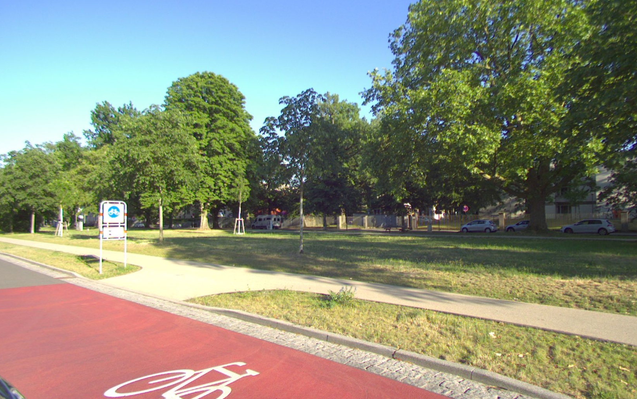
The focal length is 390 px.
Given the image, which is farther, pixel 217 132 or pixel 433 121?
pixel 217 132

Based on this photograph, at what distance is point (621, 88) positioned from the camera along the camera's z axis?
21.7 ft

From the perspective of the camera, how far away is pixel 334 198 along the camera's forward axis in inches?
1709

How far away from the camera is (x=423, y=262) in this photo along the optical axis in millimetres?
11523

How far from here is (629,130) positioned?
6.80 metres

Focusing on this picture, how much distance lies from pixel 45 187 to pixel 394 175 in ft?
116

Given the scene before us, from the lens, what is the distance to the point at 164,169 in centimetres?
1947

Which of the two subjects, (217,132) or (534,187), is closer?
(534,187)

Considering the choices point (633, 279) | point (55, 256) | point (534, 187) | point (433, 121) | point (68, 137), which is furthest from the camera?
point (68, 137)

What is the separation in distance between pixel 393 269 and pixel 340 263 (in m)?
1.99

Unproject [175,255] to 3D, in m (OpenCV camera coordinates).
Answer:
(-6.03, 2.29, 16.48)

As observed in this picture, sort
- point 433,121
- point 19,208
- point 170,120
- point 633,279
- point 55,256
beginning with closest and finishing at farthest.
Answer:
point 633,279
point 55,256
point 170,120
point 433,121
point 19,208

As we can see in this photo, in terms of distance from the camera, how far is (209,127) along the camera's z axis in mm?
47731

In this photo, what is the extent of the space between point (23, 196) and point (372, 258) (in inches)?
1605

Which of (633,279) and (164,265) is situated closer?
(633,279)

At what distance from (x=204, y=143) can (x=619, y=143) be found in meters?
42.6

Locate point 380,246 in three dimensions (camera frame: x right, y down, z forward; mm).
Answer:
(2954, 2174, 18345)

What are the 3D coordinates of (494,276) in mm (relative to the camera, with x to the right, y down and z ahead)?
(3871, 1649, 8504)

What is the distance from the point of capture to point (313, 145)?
13.2m

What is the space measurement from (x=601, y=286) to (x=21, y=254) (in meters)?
24.0

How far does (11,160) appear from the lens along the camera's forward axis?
40.1m

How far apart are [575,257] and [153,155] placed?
18646 millimetres

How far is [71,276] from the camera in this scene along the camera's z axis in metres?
12.1
